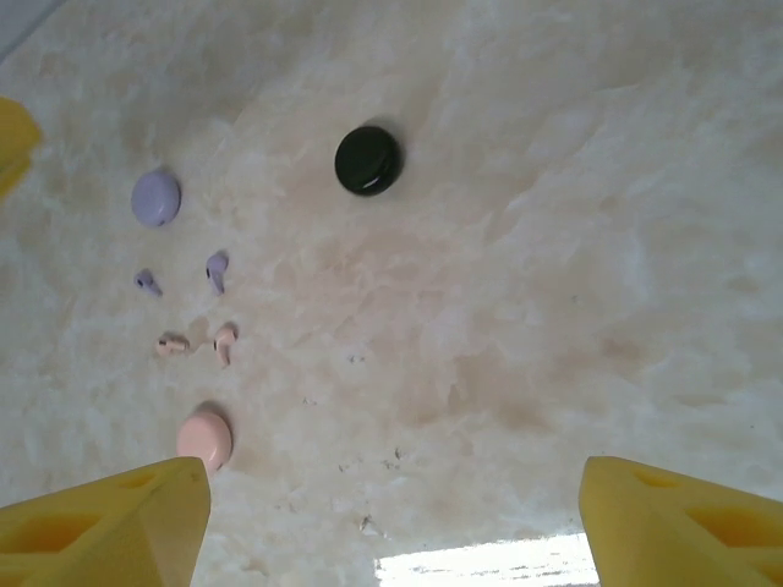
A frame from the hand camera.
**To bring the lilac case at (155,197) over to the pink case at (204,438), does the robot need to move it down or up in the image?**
down

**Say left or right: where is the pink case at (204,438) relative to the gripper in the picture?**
left

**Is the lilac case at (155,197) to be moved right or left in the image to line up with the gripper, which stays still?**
right

